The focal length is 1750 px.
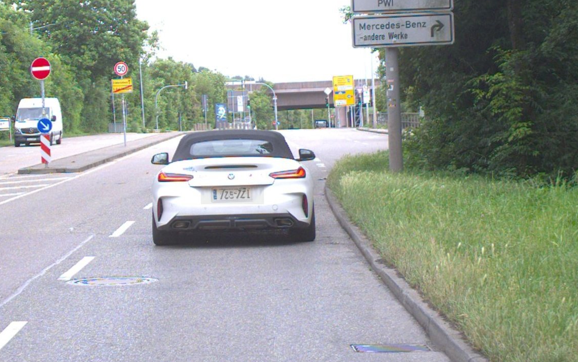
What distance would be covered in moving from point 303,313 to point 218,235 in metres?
5.58

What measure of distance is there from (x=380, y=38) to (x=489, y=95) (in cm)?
426

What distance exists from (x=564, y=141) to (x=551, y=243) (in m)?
19.2

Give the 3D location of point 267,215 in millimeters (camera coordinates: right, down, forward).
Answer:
(-227, 364, 18730)

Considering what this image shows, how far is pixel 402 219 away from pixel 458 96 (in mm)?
18888

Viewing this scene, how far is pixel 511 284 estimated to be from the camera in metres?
11.8

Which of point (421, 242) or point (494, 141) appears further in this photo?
point (494, 141)

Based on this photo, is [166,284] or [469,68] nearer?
[166,284]

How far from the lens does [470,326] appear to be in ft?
37.1

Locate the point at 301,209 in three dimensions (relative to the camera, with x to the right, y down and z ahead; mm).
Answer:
(140, 299, 18814)

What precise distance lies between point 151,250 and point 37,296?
5032mm

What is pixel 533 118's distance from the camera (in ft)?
108

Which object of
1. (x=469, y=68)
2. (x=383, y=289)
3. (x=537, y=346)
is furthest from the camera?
(x=469, y=68)

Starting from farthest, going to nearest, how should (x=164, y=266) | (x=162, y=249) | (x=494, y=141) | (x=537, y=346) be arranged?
(x=494, y=141)
(x=162, y=249)
(x=164, y=266)
(x=537, y=346)

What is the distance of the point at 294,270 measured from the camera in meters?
17.1

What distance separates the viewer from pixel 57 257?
755 inches

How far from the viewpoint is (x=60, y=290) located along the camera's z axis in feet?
50.4

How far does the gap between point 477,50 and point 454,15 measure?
320 centimetres

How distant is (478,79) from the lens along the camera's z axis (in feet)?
117

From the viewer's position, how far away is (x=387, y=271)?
16.5 metres

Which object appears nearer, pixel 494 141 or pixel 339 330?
pixel 339 330

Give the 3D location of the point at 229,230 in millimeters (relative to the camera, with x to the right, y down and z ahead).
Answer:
(-641, 521, 18742)

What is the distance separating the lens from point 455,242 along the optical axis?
1511cm
